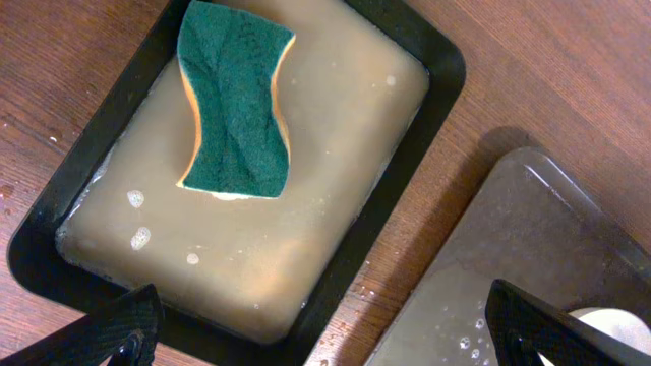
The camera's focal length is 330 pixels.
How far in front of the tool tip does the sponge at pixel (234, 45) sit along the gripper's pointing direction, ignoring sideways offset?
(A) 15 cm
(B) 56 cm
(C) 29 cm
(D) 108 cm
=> (A)
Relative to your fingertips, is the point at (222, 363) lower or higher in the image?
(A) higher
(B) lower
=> (B)
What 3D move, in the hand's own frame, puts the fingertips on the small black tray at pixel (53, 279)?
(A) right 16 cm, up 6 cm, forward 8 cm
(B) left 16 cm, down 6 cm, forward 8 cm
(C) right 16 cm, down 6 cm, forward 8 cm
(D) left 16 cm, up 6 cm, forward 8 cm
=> (B)
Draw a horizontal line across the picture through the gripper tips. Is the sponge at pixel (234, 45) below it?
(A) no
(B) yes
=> (A)
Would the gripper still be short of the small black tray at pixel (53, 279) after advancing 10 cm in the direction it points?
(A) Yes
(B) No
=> (B)
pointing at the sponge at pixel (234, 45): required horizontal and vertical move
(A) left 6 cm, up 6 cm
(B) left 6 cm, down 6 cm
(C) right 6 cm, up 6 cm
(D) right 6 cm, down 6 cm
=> (A)
